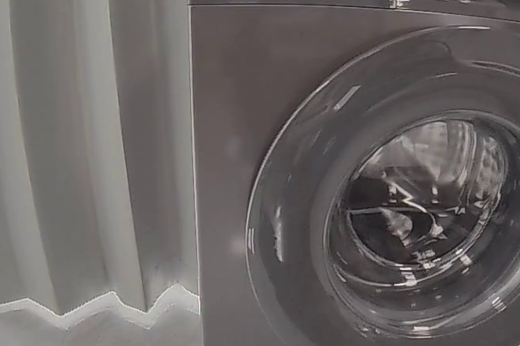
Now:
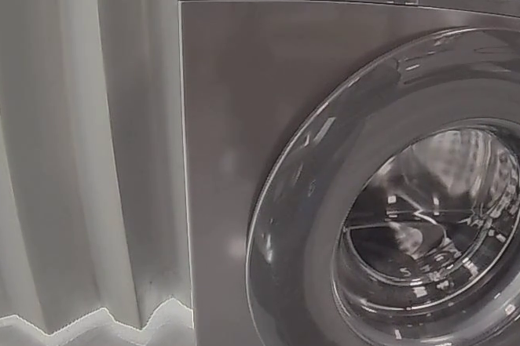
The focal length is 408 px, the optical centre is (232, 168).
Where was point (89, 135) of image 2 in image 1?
[101, 128]
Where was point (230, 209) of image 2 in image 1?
[233, 194]
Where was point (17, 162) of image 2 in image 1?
[32, 153]
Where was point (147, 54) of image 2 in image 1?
[155, 52]
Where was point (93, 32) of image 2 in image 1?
[105, 31]
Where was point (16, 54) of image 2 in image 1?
[32, 51]
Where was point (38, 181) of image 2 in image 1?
[51, 171]
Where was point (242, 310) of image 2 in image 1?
[243, 281]
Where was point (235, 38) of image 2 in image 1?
[237, 38]
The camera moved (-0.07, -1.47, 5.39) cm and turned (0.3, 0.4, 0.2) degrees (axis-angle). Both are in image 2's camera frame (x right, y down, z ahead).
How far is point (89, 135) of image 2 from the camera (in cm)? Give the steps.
Match in image 1: (101, 128)
Lens distortion: small
Corrected for the turn = (101, 128) rotated by (-0.3, -0.4, -0.2) degrees = (98, 131)
Shift in x = 98 - 89 = 9 px, too small to triangulate
Depth by eye ≈ 79.9 cm
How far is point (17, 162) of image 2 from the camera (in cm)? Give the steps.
Match in image 1: (32, 153)
Lens distortion: too large to triangulate
Depth by eye ≈ 77.6 cm
